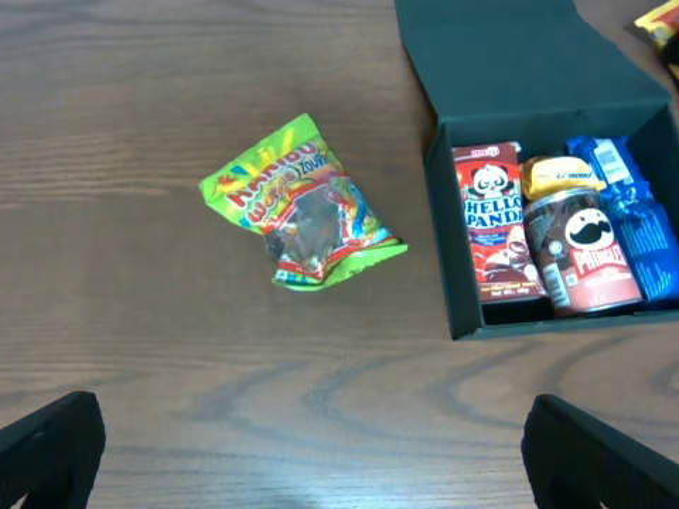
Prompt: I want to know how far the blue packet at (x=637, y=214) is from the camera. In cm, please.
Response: approx. 39.1cm

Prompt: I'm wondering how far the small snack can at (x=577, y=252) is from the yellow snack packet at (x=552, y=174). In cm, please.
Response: approx. 7.5cm

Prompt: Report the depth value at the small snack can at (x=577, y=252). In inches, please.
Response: approx. 14.5in

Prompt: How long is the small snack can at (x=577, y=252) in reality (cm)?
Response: approx. 10.0cm

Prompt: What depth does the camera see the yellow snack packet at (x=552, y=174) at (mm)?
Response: approx. 399mm

